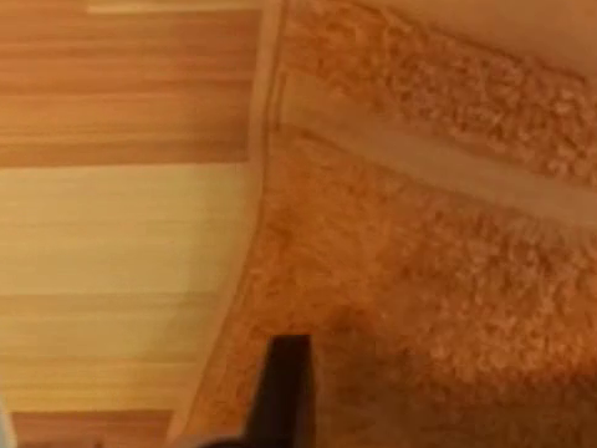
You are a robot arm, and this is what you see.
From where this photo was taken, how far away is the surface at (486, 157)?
168 mm
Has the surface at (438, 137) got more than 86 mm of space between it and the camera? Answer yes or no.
Yes
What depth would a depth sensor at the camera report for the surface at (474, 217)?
173 mm
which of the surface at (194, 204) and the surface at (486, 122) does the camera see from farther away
The surface at (194, 204)
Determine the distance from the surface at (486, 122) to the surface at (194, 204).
67 mm
